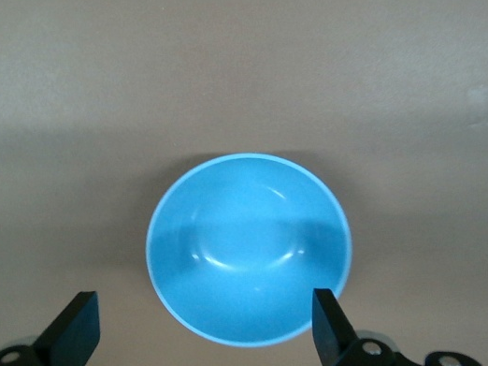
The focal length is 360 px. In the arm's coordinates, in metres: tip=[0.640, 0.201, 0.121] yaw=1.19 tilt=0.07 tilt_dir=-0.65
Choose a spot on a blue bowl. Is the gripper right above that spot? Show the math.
Blue bowl: pixel (249, 233)
Spot straight below the gripper: (219, 217)
Error right in the picture ≈ 0.023 m
Error up in the picture ≈ -0.014 m
Picture right, in the arm's axes = (cos(yaw), sin(yaw)) = (cos(1.19), sin(1.19)) = (0.372, 0.928)
Picture up, in the arm's axes = (-sin(yaw), cos(yaw)) = (-0.928, 0.372)
Move = error right × picture right + error up × picture up = 0.023 × (0.372, 0.928) + (-0.014) × (-0.928, 0.372) = (0.022, 0.016) m
Target = tip + move = (0.640, 0.201) + (0.022, 0.016) = (0.662, 0.217) m
Distance to move = √(0.022² + 0.016²) = 0.027 m
Lined up (within 0.02 m)? 0.027 ≥ 0.02, so no
